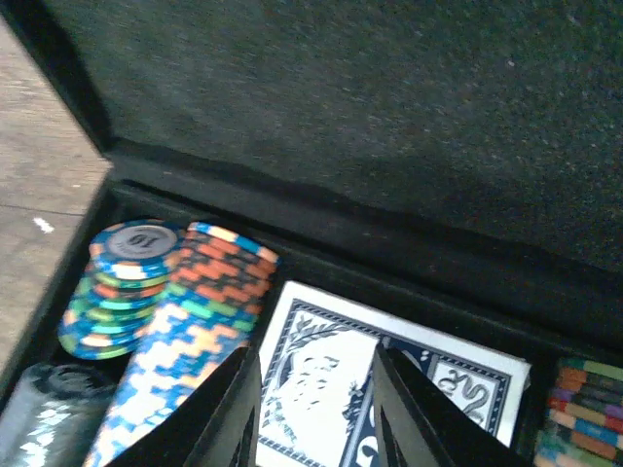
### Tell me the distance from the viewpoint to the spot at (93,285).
159 mm

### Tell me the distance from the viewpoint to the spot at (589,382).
110 mm

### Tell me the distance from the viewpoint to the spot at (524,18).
74 mm

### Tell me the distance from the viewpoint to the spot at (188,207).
154 mm

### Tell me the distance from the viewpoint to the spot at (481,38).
80 mm

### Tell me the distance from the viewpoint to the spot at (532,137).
92 mm

